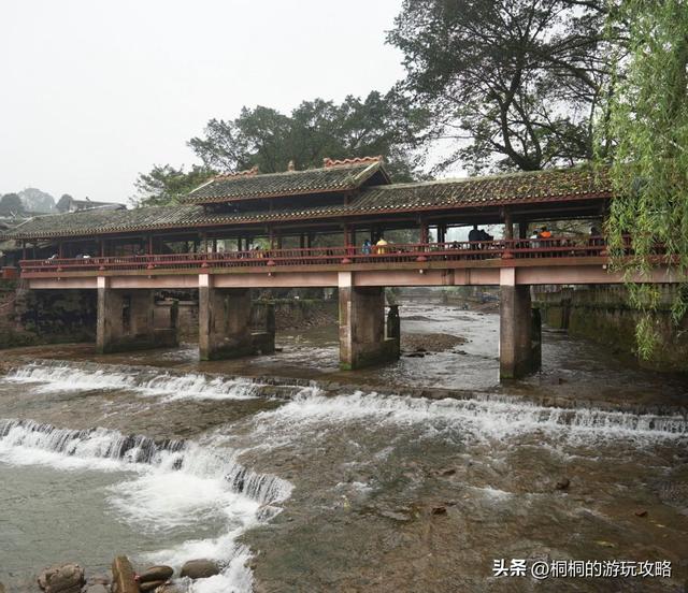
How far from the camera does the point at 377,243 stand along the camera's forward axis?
21359 millimetres

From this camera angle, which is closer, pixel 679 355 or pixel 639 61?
pixel 639 61

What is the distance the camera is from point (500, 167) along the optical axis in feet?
99.2

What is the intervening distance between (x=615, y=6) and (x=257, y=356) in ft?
72.6

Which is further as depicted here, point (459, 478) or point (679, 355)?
point (679, 355)

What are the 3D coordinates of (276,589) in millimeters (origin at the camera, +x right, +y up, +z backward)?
(-951, -4147, -6895)

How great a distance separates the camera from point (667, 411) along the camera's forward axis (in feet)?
43.8

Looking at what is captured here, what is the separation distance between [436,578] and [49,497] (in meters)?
8.83

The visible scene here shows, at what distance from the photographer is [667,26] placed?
7840mm

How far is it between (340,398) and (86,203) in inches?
2420

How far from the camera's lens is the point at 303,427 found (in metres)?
14.4

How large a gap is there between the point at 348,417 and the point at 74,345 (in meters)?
24.1

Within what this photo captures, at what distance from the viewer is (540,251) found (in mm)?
17359

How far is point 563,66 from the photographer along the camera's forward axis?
23.0 m

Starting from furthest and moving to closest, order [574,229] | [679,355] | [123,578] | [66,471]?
[574,229] → [679,355] → [66,471] → [123,578]

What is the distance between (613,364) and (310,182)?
16.5 meters

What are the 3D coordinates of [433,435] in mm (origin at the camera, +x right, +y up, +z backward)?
(2461, -3816, -13352)

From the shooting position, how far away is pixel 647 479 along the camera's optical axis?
33.1 ft

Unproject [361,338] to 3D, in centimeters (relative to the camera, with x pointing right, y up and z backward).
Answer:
(80, -192, -2205)

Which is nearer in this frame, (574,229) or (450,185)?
(450,185)

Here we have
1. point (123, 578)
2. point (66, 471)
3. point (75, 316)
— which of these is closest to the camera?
point (123, 578)

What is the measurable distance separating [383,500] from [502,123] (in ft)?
78.9

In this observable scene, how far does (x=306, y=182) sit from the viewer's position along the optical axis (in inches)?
933
